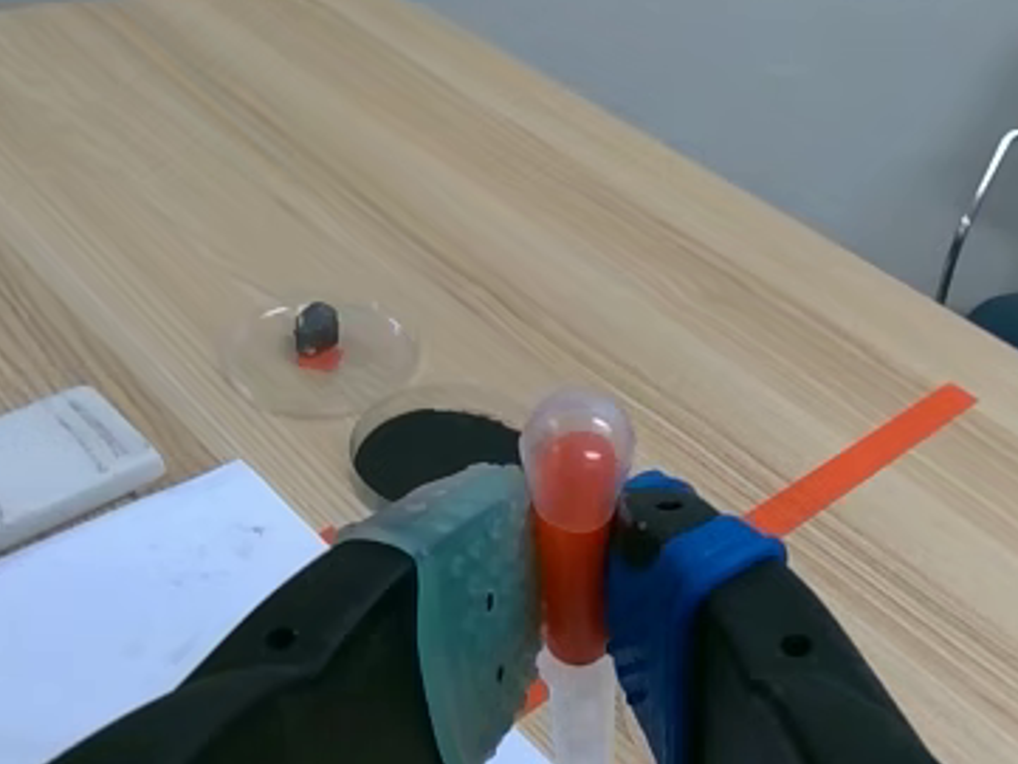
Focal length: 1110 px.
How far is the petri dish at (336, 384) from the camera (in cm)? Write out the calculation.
Real size: about 9.0 cm
Opposite edges: (224, 356), (415, 356)
Size in pixels = 415 - 224 = 191 px
Distance = focal length * real size / size in pixels = 1110 * 9.0 / 191 = 52.3 cm
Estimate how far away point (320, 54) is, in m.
0.779
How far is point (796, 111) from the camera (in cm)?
122.1
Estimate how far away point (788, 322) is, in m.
0.620
